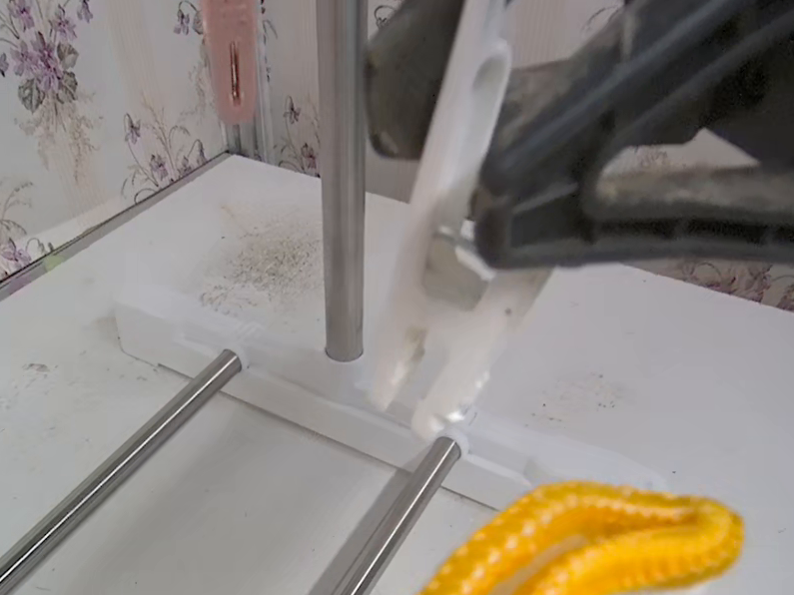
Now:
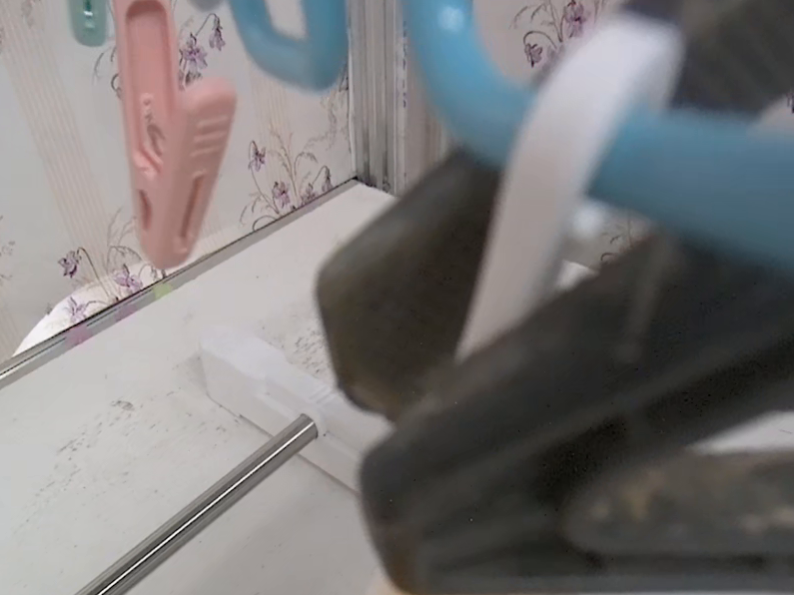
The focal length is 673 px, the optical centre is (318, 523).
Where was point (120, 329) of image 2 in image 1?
[16, 300]
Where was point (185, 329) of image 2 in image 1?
[85, 295]
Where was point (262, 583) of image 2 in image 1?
[208, 505]
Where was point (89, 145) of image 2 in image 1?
out of view
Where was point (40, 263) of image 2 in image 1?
out of view
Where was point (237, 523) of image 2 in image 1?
[174, 458]
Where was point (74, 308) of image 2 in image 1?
out of view
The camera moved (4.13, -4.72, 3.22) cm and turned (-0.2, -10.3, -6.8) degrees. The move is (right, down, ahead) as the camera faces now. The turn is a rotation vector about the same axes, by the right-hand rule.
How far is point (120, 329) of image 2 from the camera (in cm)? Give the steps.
Same point in image 1: (16, 300)
Lens distortion: small, but non-square pixels can throw off triangulation
Depth ~ 56.8 cm
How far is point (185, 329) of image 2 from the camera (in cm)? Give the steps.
Same point in image 1: (85, 295)
Lens distortion: small, but non-square pixels can throw off triangulation
Depth ~ 55.9 cm
